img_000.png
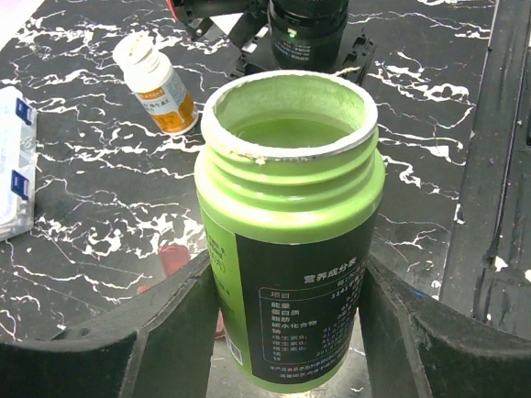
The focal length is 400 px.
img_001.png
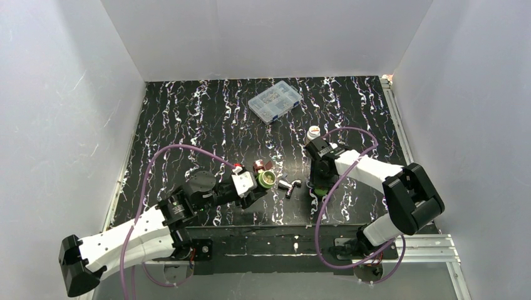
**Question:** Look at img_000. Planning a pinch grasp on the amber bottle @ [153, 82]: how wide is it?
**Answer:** 5 cm

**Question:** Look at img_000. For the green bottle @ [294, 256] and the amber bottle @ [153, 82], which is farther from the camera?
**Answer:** the amber bottle

